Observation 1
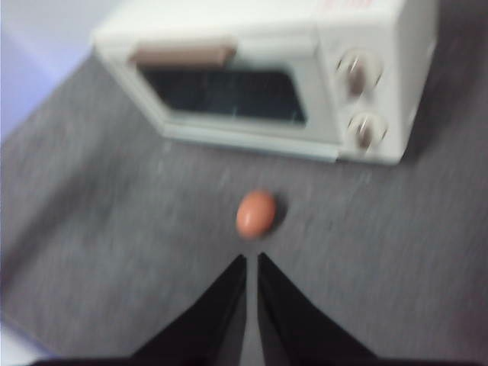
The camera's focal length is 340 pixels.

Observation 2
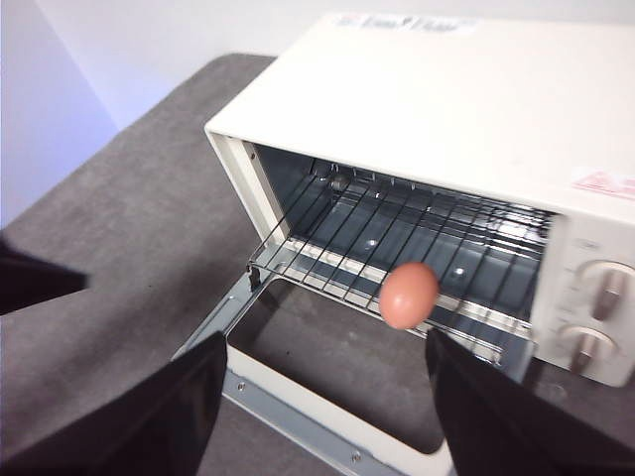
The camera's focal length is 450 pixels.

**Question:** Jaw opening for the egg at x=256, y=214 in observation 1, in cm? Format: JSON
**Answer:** {"estimate_cm": 4.2}

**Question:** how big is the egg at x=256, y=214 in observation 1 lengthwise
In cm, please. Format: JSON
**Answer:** {"estimate_cm": 6.0}

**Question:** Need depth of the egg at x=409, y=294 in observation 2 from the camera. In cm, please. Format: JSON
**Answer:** {"estimate_cm": 36.2}

